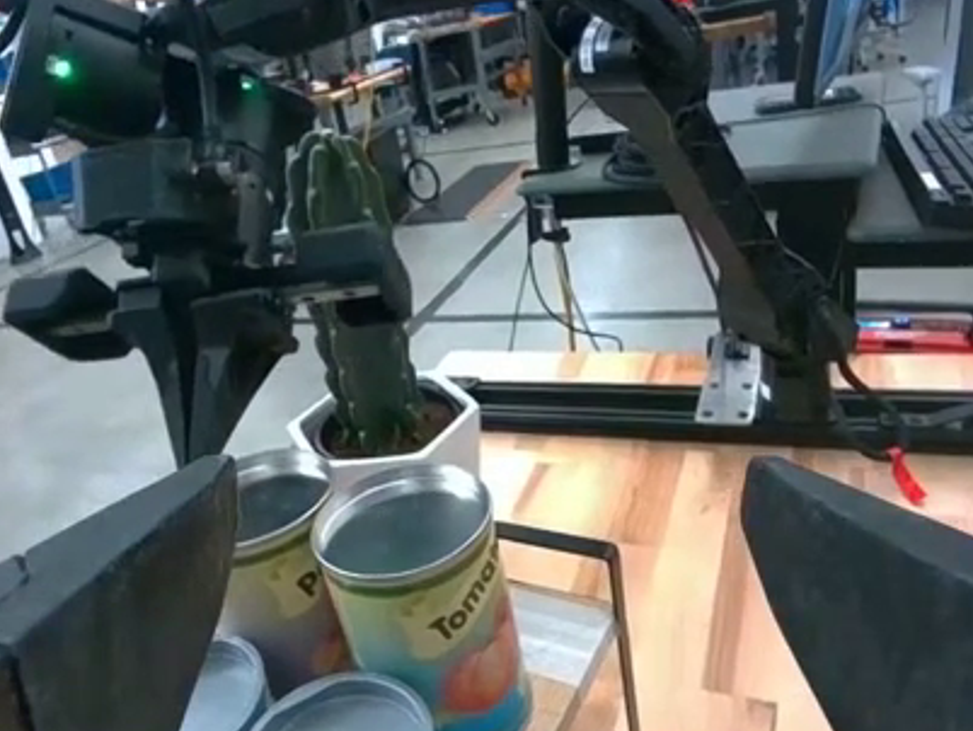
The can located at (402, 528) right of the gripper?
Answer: no
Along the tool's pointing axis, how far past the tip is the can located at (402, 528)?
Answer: approx. 14.8cm
